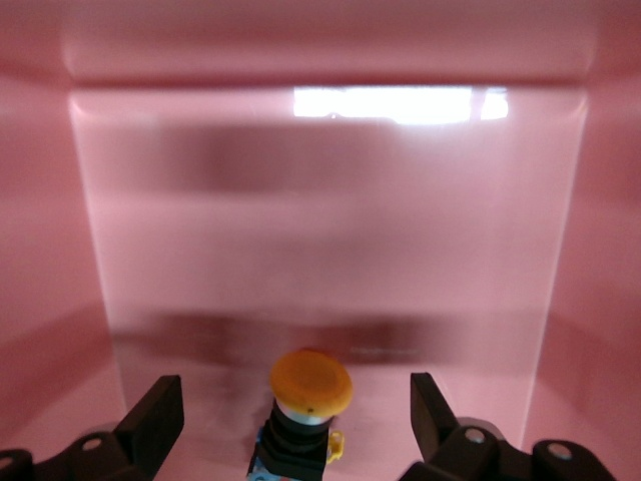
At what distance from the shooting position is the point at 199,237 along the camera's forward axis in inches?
7.22

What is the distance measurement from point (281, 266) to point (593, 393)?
143mm

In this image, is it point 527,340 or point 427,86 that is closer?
point 427,86

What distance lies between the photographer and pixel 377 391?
20.3cm

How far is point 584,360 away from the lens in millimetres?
163

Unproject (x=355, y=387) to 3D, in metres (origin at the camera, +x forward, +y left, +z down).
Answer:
(0.204, -0.017, 0.076)

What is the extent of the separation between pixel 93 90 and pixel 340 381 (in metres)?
0.175

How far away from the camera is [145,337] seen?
7.94 inches

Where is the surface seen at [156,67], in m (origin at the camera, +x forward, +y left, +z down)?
(0.161, 0.070, -0.073)

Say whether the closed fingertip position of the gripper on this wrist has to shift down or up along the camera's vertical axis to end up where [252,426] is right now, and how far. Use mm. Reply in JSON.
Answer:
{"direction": "down", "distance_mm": 43}

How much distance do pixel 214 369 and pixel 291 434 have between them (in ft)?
0.173

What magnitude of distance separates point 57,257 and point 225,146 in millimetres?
89

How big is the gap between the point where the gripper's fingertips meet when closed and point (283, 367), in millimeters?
31

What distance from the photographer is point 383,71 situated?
6.19 inches

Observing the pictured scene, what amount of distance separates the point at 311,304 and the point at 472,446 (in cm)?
10.3

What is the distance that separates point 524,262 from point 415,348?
66 millimetres

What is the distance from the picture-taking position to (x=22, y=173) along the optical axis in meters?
0.154

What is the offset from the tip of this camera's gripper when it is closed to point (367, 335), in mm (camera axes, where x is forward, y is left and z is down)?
(31, -33, -13)

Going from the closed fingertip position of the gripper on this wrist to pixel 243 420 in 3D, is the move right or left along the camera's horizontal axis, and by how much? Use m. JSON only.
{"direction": "left", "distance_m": 0.033}

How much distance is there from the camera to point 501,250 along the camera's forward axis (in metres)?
0.177

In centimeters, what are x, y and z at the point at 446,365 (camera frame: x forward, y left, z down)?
(19.6, -6.3, 6.3)

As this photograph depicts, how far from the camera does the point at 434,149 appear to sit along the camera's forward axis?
16.6 cm

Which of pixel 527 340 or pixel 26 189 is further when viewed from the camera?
pixel 527 340

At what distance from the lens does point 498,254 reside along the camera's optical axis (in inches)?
7.00
